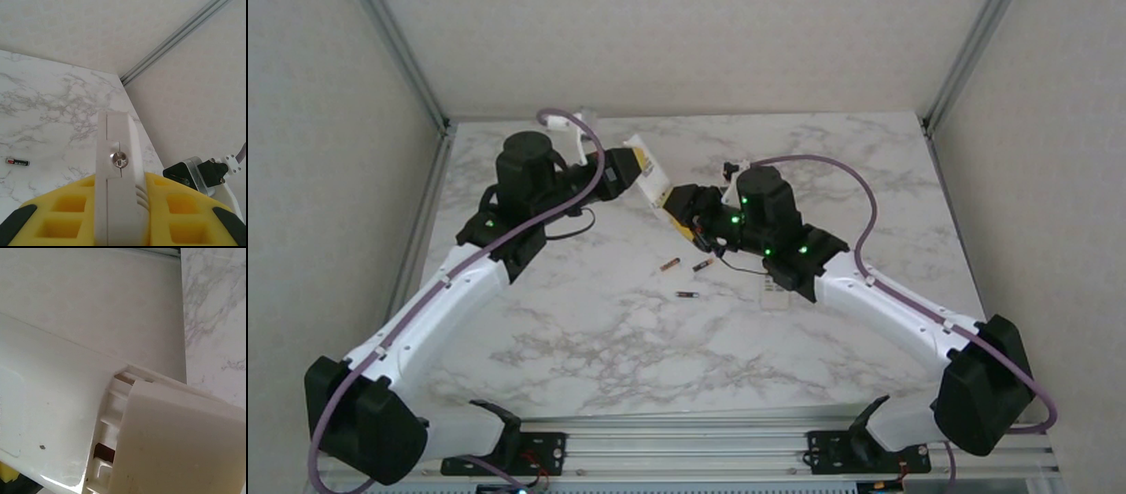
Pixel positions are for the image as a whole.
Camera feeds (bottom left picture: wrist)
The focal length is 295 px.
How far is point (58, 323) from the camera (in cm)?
64.2
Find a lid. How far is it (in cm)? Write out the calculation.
Position in the image: (178, 469)
Edges: (115, 455), (240, 491)
Size in the image = √((240 - 115)² + (491 - 455)²) = 130 px
Real size ≈ 3.5 cm
Distance from the camera = focal length × real size / size in the image = 295 × 3.5 / 130 = 7.9 cm
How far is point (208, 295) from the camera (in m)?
0.576
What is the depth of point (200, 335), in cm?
60.7
